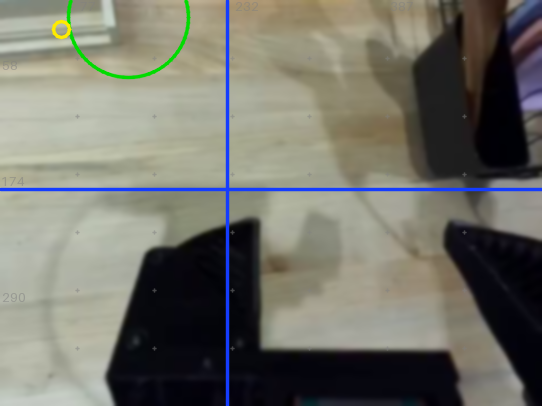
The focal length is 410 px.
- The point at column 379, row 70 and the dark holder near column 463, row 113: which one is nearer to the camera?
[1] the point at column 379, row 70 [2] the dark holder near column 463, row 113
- [2]
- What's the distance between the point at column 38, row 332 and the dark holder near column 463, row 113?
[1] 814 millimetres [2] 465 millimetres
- [2]
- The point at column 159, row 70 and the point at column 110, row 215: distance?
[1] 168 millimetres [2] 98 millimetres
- [1]
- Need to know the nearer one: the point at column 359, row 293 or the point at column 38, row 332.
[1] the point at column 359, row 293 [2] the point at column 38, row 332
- [2]
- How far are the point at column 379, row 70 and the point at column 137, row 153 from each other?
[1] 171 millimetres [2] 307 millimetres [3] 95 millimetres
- [2]
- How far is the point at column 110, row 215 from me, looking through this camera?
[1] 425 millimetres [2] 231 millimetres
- [1]
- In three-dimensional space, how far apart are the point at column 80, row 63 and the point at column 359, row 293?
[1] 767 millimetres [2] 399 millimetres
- [2]
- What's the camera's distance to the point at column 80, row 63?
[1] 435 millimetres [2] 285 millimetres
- [1]
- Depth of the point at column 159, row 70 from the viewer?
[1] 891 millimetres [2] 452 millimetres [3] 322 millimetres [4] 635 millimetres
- [2]
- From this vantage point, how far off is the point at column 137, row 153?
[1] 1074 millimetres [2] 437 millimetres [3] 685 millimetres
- [2]
